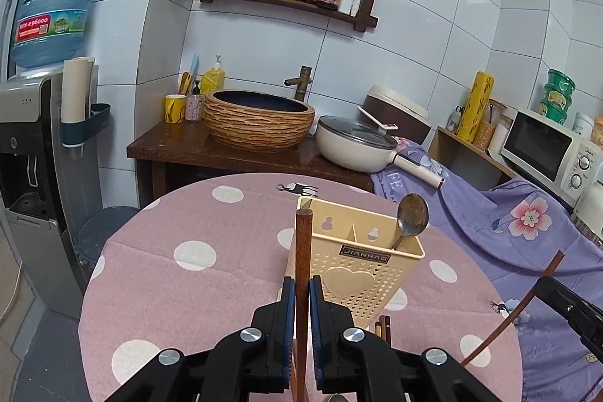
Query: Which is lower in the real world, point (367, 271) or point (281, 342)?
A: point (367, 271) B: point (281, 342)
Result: A
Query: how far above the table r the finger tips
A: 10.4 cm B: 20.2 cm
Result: B
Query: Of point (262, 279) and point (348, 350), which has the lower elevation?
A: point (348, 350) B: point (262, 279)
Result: B
